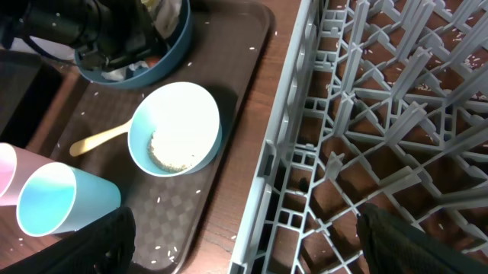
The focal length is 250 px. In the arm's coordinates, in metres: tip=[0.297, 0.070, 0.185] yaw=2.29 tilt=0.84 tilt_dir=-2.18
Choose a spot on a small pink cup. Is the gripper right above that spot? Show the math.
Small pink cup: pixel (20, 162)
Going straight down, the gripper lands at: (287, 231)
Error right in the image ≈ -0.306 m
Error up in the image ≈ 0.075 m
Image right, in the arm's axes = (cos(yaw), sin(yaw)) = (cos(2.29), sin(2.29)) = (-0.659, 0.752)
Image up, in the arm's axes = (-sin(yaw), cos(yaw)) = (-0.752, -0.659)
Move = error right × image right + error up × image up = -0.306 × (-0.659, 0.752) + 0.075 × (-0.752, -0.659) = (0.145, -0.280) m
Target = tip + move = (0.297, 0.070) + (0.145, -0.280) = (0.442, -0.210) m
Length of the move = √(0.145² + (-0.280)²) = 0.315 m
Lined up (within 0.02 m)? 0.315 ≥ 0.02, so no
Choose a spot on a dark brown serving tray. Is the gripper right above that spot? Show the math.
Dark brown serving tray: pixel (231, 22)
Going straight down, the gripper lands at: (287, 231)
Error right in the image ≈ -0.066 m
Error up in the image ≈ 0.306 m
Image right, in the arm's axes = (cos(yaw), sin(yaw)) = (cos(2.29), sin(2.29)) = (-0.659, 0.752)
Image up, in the arm's axes = (-sin(yaw), cos(yaw)) = (-0.752, -0.659)
Move = error right × image right + error up × image up = -0.066 × (-0.659, 0.752) + 0.306 × (-0.752, -0.659) = (-0.187, -0.251) m
Target = tip + move = (0.297, 0.070) + (-0.187, -0.251) = (0.110, -0.181) m
Length of the move = √((-0.187)² + (-0.251)²) = 0.313 m
Lined up (within 0.02 m)? 0.313 ≥ 0.02, so no
